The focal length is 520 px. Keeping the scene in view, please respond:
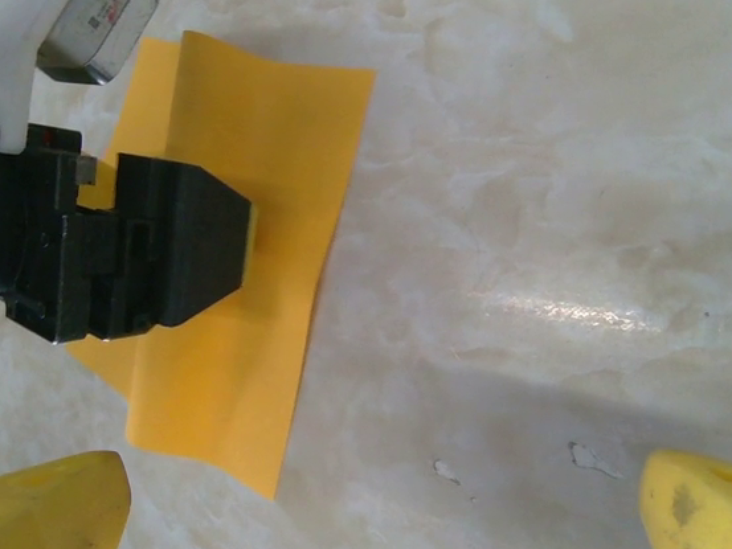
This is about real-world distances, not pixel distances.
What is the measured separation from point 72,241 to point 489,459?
156mm

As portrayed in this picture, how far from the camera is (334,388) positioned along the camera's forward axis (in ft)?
0.727

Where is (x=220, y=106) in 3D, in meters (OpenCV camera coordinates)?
(-0.070, -0.082, 0.255)

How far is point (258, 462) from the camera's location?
24.2cm

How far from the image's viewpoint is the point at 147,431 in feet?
0.867

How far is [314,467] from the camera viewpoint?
0.225m

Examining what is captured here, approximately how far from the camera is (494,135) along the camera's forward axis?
190mm

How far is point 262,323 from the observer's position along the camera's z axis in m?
0.244

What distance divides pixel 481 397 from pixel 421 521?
0.055m

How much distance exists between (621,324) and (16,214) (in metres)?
0.194

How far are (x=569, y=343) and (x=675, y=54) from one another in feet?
0.319

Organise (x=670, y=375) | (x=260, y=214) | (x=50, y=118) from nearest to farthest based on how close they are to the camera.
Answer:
(x=670, y=375), (x=260, y=214), (x=50, y=118)

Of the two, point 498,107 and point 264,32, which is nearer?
point 498,107

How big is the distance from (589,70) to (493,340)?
0.098 meters

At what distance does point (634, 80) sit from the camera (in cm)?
16.6

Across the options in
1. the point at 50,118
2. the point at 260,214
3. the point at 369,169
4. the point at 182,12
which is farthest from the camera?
the point at 50,118

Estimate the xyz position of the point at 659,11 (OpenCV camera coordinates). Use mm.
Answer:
(94, -84, 163)

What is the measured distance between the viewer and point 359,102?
22.2 centimetres

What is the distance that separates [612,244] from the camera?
167 millimetres

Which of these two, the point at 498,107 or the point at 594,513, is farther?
the point at 498,107

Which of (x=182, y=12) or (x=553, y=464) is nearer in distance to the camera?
(x=553, y=464)

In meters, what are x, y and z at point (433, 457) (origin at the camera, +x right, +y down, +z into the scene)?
(0.026, 0.070, 0.196)
